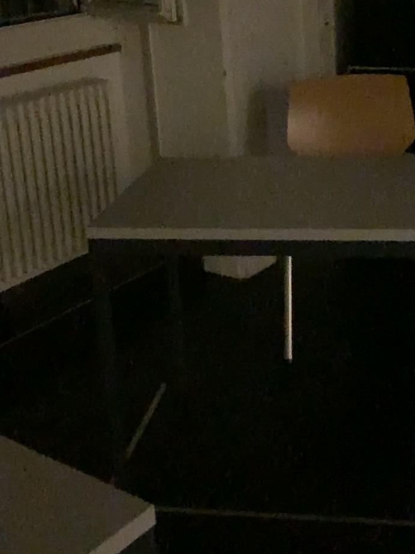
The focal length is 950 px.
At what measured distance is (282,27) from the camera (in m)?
3.69

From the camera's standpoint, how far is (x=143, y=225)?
2136mm

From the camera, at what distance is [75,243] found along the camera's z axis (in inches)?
141

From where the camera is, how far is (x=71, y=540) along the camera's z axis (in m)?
1.14

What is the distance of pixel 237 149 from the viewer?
3679 mm

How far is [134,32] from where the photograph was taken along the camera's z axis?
3.59 metres

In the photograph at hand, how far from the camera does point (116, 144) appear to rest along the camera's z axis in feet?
12.1
